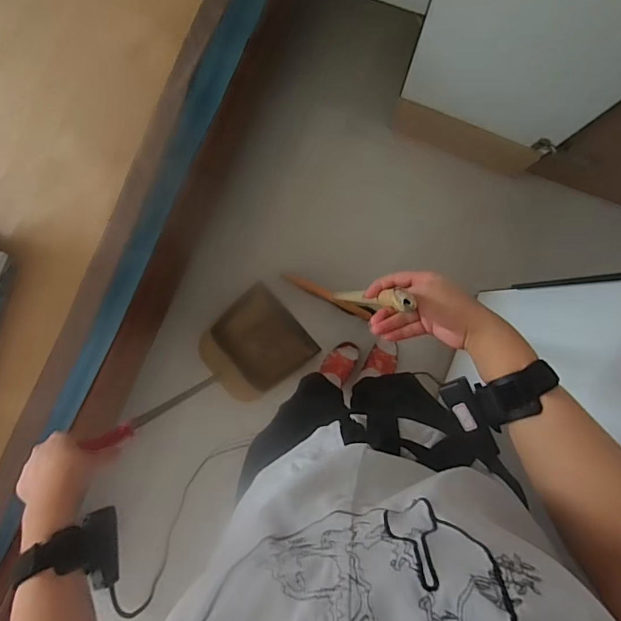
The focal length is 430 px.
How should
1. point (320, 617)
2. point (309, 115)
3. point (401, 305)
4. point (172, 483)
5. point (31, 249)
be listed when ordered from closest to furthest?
1. point (320, 617)
2. point (401, 305)
3. point (31, 249)
4. point (172, 483)
5. point (309, 115)

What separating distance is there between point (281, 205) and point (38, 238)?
95.4 centimetres

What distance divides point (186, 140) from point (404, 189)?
86.7 cm

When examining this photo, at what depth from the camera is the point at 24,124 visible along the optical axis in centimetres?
85.5

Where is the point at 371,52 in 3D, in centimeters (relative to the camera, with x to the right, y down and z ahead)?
(21.5, -90.7, 142.9)

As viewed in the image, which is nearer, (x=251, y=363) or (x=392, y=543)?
(x=392, y=543)

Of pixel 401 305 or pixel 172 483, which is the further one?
pixel 172 483

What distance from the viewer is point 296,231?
1.64 m

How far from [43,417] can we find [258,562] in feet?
2.57

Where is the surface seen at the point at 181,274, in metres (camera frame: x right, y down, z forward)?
(-0.330, -0.095, 1.091)

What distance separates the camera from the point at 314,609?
0.697 feet

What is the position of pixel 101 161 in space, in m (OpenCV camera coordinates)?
(-0.423, -0.305, 0.837)

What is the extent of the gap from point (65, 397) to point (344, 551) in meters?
0.81

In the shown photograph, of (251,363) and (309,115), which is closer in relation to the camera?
(251,363)

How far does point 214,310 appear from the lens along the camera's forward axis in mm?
1367

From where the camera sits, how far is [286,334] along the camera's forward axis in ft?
4.36

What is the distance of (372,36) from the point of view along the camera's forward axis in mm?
1389

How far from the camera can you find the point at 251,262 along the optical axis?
1.66m

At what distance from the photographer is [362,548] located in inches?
9.62

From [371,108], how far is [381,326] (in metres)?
1.31

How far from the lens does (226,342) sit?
1277 mm

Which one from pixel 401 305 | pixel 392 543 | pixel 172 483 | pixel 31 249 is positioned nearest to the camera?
pixel 392 543

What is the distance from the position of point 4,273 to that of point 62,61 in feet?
1.50
